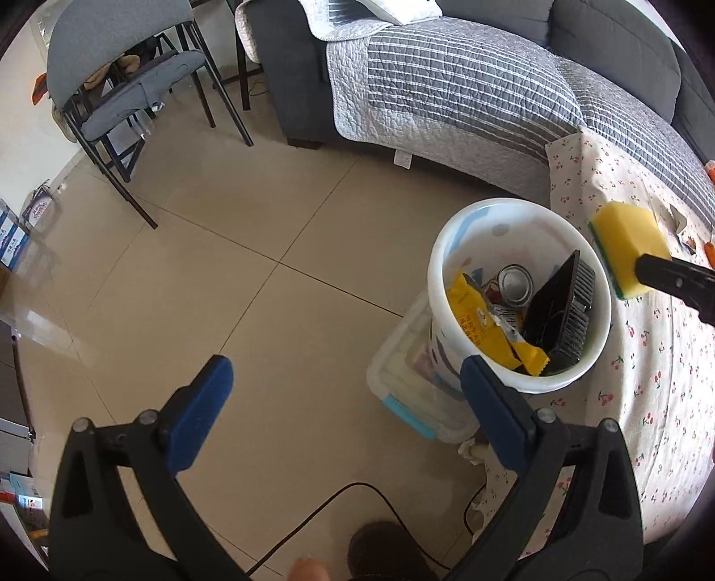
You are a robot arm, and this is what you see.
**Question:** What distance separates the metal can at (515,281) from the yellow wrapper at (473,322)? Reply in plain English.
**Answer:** In the real scene, the metal can at (515,281) and the yellow wrapper at (473,322) are separated by 4.3 inches, point to point.

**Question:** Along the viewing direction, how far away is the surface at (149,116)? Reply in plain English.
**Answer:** From where the picture was taken, the surface at (149,116) is about 52.9 inches away.

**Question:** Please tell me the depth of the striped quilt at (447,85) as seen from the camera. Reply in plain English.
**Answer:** The distance from the camera to the striped quilt at (447,85) is 15.7 inches.

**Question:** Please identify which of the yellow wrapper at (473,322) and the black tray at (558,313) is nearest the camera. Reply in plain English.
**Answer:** Between the yellow wrapper at (473,322) and the black tray at (558,313), the lens is nearest to the black tray.

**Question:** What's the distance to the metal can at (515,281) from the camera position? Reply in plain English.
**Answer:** The distance from the camera to the metal can at (515,281) is 11.5 inches.

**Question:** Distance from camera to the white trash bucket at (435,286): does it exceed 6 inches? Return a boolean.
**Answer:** true

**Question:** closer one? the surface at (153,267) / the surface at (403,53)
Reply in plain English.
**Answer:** Depth-wise, of the surface at (153,267) and the surface at (403,53), the nearer is the surface at (403,53).

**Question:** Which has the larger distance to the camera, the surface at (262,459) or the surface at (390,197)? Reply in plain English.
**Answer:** Between the surface at (262,459) and the surface at (390,197), the object deeper in the scene is the surface at (390,197).

